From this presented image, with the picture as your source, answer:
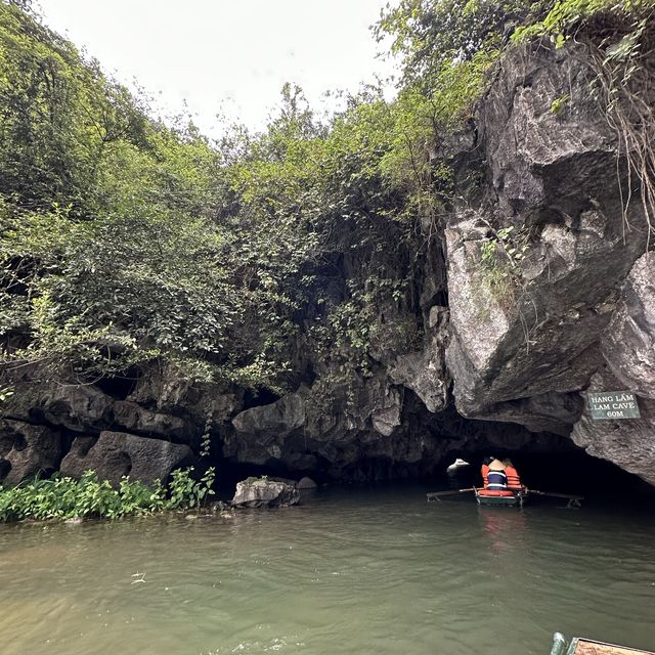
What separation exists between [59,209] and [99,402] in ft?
15.8

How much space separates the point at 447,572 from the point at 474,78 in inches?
296

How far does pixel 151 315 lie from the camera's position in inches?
393

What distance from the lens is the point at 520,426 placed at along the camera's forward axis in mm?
12859

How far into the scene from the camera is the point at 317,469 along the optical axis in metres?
14.9

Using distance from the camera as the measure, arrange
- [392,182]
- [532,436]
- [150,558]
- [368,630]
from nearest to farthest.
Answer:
[368,630], [150,558], [392,182], [532,436]

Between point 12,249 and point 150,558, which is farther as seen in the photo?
point 12,249

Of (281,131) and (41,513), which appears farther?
(281,131)

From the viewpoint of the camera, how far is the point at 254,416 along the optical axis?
38.5ft

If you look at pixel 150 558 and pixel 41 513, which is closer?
pixel 150 558

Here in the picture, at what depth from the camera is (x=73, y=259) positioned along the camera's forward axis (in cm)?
928

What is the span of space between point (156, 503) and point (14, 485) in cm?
346

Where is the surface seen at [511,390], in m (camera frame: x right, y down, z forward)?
(3.35, 1.15, 7.36)

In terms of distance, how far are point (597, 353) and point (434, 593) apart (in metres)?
4.41

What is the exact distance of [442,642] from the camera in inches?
154

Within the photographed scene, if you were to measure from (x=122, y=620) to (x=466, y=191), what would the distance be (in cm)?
805

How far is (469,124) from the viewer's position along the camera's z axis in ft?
23.7

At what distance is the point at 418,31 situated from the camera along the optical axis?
8047mm

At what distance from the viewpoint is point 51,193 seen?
10.9m

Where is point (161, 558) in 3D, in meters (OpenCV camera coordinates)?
(-2.72, 3.77, 6.61)

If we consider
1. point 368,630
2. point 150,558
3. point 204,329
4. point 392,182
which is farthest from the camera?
point 204,329

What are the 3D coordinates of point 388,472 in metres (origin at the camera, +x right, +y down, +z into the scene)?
(2.38, 5.66, 15.79)

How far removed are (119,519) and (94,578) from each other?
4.00 meters
